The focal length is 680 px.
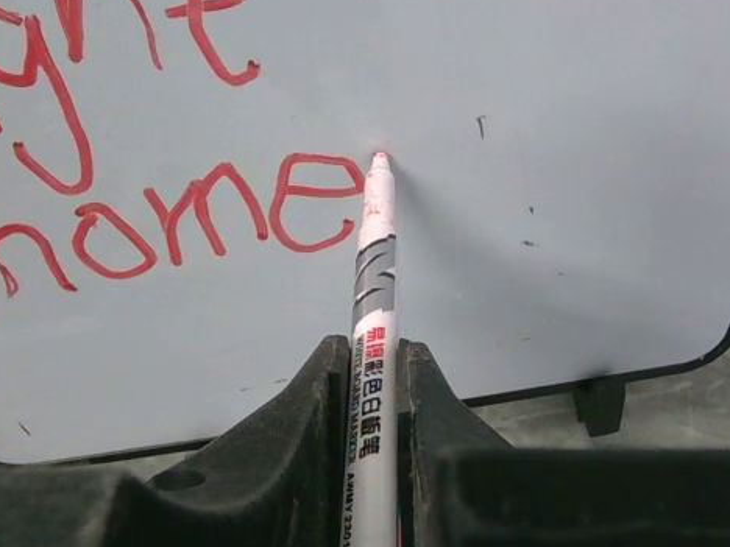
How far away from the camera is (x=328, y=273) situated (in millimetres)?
215

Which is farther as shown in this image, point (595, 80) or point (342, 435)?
point (595, 80)

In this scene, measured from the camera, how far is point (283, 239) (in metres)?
0.20

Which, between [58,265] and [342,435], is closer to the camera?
[342,435]

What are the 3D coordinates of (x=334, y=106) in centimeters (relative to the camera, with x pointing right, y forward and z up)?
(-0.8, 17.7, 4.4)

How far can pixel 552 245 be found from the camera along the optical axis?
215mm

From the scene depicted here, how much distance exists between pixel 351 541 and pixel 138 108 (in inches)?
4.77

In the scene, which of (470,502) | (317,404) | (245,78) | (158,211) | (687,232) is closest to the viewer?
(470,502)

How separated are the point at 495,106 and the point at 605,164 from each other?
4.1 cm

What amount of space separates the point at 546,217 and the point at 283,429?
0.438 feet

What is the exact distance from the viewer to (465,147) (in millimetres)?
188

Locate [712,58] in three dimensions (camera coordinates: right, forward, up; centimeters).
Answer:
(9.3, 17.5, 5.8)

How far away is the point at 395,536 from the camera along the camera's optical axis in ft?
0.35

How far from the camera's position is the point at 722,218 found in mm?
213

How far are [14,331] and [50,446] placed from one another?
62 millimetres

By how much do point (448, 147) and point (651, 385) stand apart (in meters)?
0.17

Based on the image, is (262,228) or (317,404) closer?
(317,404)

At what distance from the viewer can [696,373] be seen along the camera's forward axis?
0.968ft

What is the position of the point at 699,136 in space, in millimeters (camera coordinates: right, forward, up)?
(98, 191, 40)

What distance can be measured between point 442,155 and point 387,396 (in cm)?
8.4

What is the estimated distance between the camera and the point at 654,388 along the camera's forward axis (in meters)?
0.29

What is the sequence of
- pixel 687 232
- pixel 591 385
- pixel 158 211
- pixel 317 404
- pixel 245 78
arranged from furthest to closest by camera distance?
pixel 591 385 → pixel 687 232 → pixel 158 211 → pixel 245 78 → pixel 317 404

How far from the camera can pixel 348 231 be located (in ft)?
0.67
